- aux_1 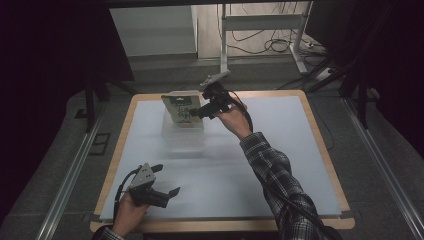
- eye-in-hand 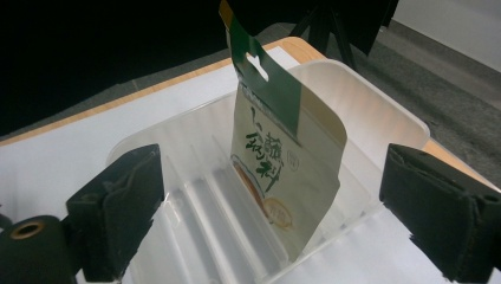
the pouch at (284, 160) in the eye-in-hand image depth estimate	167 millimeters
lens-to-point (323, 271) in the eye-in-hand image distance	226 millimeters
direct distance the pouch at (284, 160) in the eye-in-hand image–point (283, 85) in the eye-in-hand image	63 millimeters
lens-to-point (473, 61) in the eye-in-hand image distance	1265 millimeters
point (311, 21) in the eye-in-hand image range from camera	1305 millimeters
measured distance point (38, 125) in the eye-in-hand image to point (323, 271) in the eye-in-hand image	1458 millimeters
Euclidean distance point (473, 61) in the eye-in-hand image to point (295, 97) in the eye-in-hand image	1630 millimeters
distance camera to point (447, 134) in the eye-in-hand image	1110 millimeters
